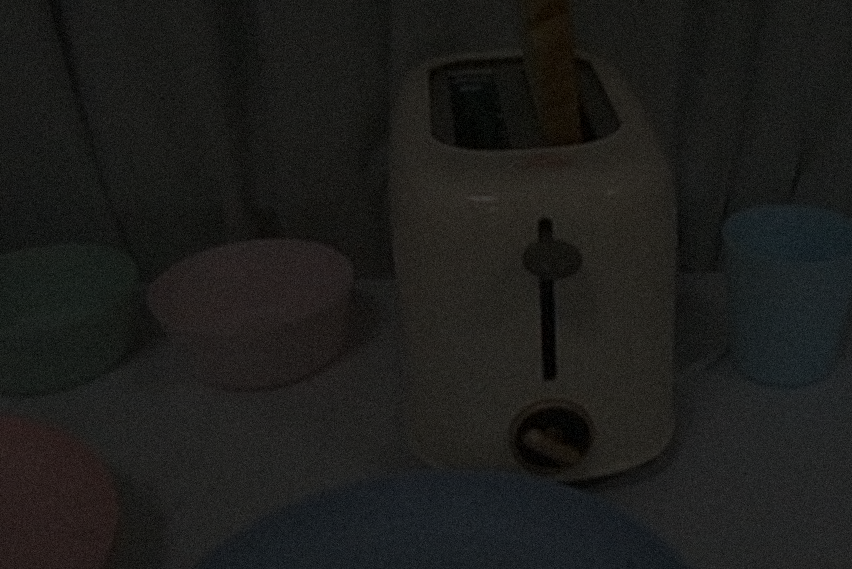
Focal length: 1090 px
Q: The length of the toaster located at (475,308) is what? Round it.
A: 0.18 meters.
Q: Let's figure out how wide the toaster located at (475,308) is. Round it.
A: 0.13 meters.
